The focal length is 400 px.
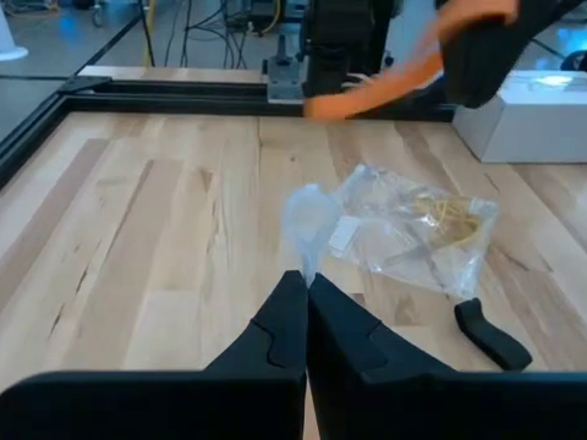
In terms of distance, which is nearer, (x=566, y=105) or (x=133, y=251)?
(x=133, y=251)

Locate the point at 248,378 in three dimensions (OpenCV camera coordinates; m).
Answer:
(-0.004, 0.014, 0.034)

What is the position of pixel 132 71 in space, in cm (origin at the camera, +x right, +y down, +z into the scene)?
(-27.3, -25.1, 65.4)

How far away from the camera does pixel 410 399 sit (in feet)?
0.147

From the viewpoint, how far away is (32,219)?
37.0cm

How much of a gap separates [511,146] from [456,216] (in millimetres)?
155

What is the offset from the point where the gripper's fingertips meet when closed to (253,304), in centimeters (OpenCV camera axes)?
(-3.5, 4.7, 20.1)

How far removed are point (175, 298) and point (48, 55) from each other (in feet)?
10.781

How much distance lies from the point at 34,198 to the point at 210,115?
0.844 ft

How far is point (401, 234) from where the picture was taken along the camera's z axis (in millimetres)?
384

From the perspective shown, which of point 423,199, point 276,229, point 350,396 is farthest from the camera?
point 423,199

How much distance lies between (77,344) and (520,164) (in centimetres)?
51.8

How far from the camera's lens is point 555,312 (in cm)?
32.8

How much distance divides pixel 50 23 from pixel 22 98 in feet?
5.574

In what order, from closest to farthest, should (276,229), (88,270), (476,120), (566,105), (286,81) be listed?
(88,270) < (276,229) < (566,105) < (476,120) < (286,81)

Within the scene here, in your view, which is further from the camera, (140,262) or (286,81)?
(286,81)

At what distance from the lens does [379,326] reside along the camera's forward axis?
0.074 meters

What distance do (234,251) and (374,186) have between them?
17.9 cm

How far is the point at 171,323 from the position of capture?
292mm

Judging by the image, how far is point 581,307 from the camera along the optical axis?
1.093 ft

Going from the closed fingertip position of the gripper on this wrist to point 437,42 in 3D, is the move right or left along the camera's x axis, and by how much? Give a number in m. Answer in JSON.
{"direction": "right", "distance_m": 0.036}

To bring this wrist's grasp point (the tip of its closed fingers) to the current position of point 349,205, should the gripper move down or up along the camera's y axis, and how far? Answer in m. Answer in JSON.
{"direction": "up", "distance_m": 0.035}

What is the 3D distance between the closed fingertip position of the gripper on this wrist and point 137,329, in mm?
221

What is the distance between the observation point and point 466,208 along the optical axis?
0.410 meters

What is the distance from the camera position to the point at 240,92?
1.935ft

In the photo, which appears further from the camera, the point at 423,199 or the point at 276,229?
the point at 423,199

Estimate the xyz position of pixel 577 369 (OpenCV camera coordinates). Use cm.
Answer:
(20.0, 10.6, 28.9)
